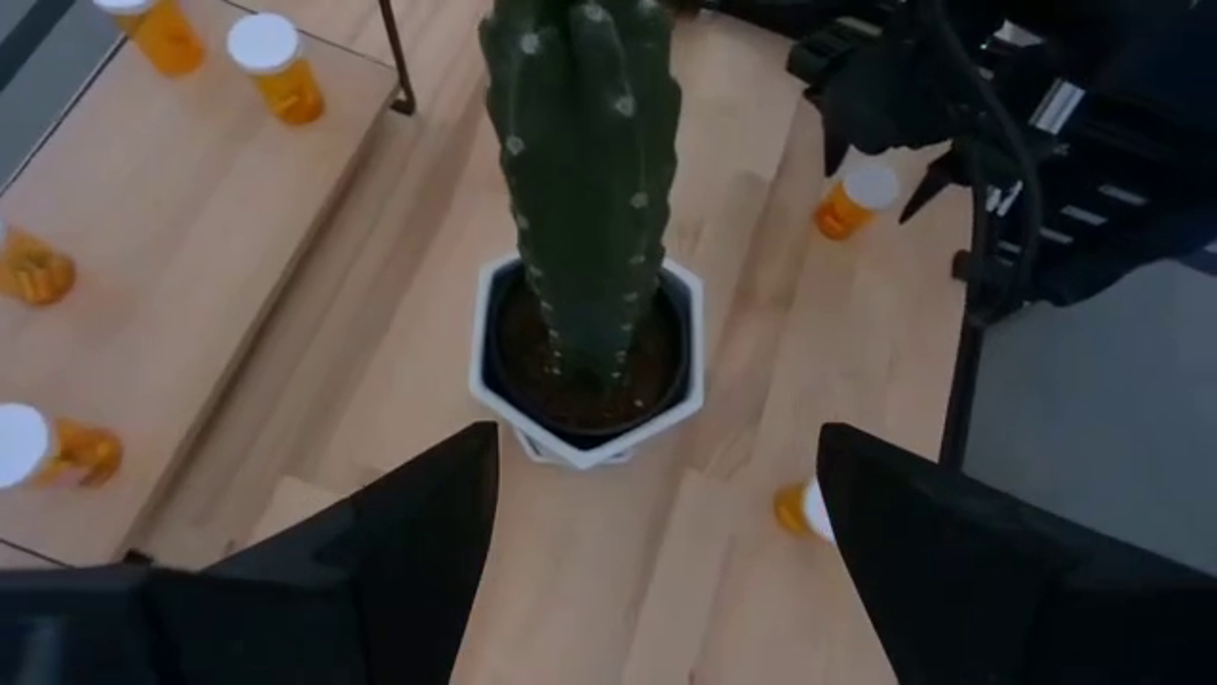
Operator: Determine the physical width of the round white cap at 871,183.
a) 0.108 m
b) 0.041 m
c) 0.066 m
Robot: b
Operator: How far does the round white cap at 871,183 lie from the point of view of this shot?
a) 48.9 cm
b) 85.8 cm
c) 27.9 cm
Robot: a
